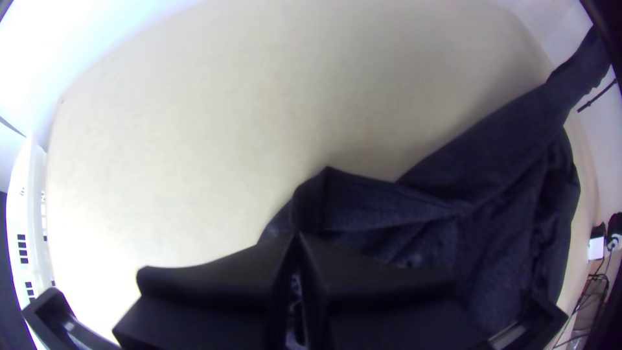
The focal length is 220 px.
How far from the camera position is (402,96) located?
17.2cm

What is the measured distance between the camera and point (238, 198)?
0.501 feet

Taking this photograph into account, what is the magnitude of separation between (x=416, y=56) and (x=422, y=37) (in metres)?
0.044

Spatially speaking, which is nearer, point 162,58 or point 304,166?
point 304,166

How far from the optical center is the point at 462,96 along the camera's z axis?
6.85 inches

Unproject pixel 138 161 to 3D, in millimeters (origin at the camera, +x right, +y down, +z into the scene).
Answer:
(-137, -16, 161)

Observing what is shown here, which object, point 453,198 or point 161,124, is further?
point 161,124

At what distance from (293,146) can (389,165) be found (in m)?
0.073

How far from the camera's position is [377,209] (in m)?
0.137

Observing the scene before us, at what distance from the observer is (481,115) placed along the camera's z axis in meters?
0.169

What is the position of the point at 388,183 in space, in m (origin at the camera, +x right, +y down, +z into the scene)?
(0.063, 0.003, 0.143)

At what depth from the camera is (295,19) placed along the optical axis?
0.644 feet

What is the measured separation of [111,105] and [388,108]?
0.286 metres

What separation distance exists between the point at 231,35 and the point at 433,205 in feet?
0.794

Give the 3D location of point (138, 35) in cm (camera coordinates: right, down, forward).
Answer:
(-22.1, -20.1, 20.6)

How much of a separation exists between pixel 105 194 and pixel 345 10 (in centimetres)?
32.1

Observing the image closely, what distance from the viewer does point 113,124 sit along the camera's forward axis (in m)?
0.172

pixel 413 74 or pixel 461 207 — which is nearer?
pixel 461 207

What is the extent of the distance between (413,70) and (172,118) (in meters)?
0.230

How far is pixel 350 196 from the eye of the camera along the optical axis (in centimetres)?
14.2

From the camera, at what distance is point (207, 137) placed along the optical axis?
164 millimetres
